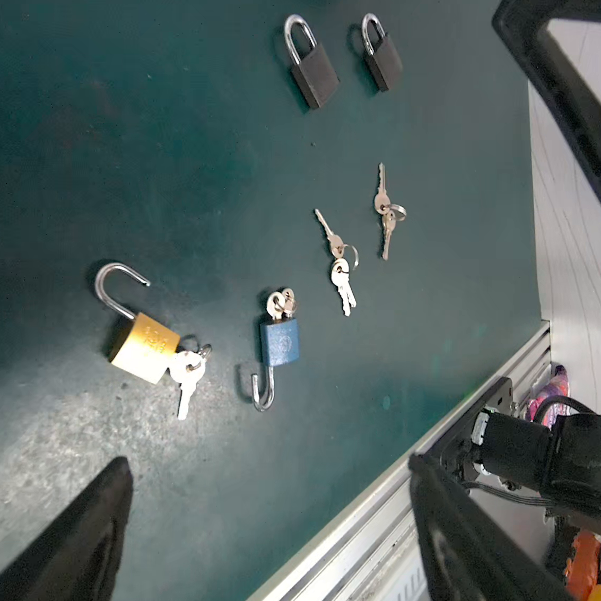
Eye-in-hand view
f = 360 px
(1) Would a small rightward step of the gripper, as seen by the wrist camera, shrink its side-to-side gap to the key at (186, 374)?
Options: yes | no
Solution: no
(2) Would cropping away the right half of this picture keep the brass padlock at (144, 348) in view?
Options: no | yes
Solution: yes
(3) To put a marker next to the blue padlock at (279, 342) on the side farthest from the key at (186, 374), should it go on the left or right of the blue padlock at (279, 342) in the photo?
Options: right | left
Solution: right
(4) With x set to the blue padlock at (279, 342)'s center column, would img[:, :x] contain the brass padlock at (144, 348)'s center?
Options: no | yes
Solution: yes
